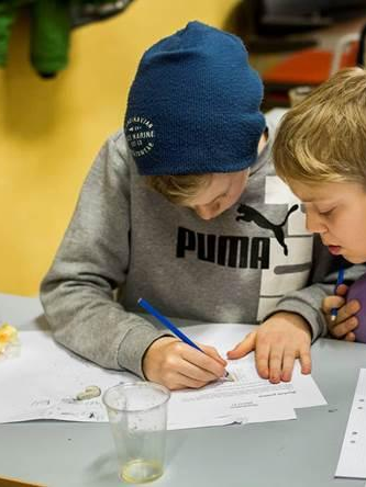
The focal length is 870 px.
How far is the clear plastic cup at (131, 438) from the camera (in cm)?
107.8
